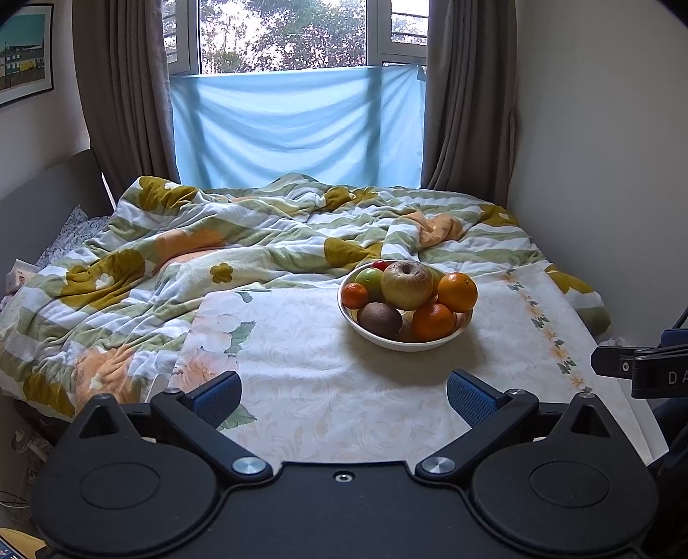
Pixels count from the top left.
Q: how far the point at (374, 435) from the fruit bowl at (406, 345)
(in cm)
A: 11.3 cm
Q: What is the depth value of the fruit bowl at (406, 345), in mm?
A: 375 mm
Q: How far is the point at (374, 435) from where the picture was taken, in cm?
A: 32.1 cm
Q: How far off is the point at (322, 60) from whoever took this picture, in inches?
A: 47.7 in
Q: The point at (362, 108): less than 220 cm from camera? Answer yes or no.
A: yes
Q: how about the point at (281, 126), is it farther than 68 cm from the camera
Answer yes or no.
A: yes
